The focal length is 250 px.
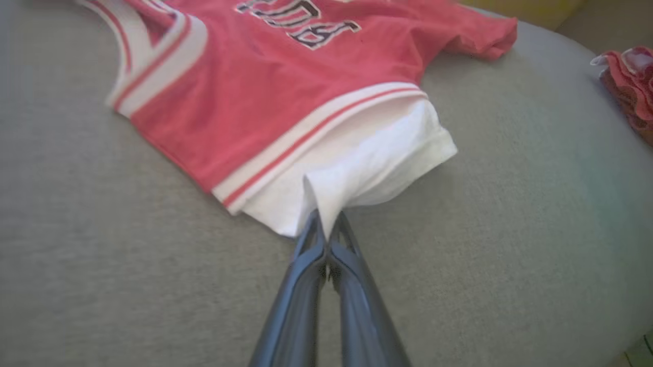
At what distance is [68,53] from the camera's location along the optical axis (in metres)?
0.158

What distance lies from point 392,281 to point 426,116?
0.097 meters

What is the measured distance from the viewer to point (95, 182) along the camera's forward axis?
12.1 cm

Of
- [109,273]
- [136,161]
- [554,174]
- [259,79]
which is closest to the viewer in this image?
[109,273]

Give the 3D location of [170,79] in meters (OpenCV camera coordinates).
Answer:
(-0.088, -0.055, 0.142)

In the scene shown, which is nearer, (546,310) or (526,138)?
(546,310)

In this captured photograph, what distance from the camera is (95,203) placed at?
0.384 ft

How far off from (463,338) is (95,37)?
1.010 ft

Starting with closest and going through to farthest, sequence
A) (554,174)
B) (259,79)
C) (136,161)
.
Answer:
(136,161), (259,79), (554,174)

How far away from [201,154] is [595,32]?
83.6 centimetres

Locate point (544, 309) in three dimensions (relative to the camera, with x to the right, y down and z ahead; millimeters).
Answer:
(147, 90, 159)

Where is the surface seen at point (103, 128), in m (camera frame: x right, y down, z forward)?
(-0.123, -0.026, 0.136)

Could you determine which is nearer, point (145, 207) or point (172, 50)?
point (145, 207)

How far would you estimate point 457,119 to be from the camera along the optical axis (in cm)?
20.7

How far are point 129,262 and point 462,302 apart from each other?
0.176m

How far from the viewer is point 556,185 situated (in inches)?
7.99

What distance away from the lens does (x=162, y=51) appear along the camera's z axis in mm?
144

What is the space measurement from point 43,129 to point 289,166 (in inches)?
5.34

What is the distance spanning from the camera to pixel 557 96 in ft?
0.906

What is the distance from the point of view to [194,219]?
124 millimetres

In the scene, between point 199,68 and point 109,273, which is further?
point 199,68

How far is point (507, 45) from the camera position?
280 mm

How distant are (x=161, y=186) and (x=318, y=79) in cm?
11.2
